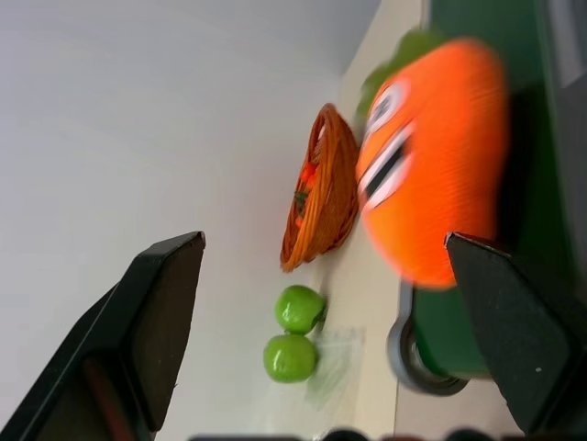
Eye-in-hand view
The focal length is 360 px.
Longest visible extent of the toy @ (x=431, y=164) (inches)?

3.7 inches

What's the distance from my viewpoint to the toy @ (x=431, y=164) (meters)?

0.125 meters

